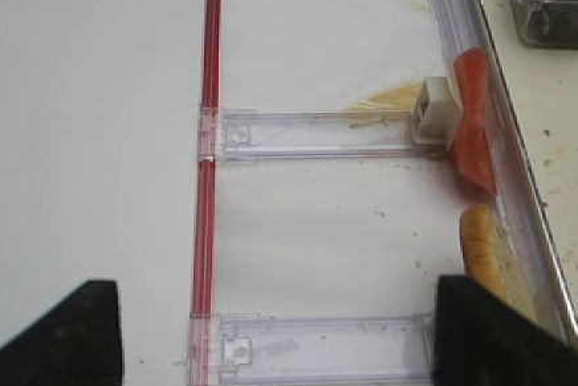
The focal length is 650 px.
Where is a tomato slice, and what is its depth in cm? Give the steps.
Position in the image: (468, 150)
Edges: (465, 52), (474, 183)
Size in pixels = sqrt((474 - 465)^2 + (183 - 52)^2) = 131 px
Physical size ≈ 7.7 cm
Depth = focal length * physical size / size in pixels = 650 * 7.7 / 131 = 38.2 cm
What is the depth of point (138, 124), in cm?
41.4
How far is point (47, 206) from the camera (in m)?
0.38
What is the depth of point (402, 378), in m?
0.33
